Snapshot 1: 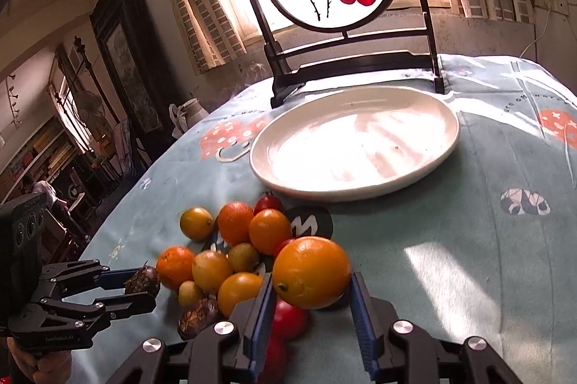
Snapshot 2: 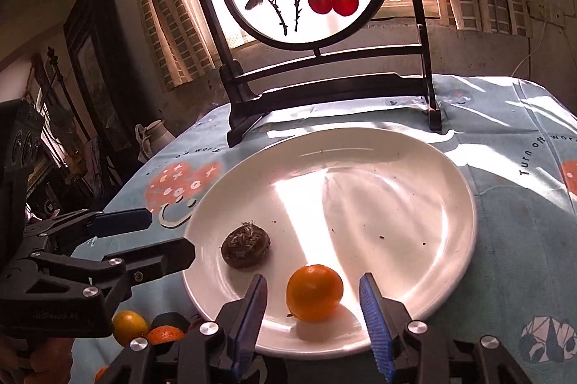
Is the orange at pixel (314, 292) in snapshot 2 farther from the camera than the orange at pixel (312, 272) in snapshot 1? yes
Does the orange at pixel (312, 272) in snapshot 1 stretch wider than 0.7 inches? yes
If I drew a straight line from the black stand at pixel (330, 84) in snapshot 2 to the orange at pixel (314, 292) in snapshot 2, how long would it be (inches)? 14.1
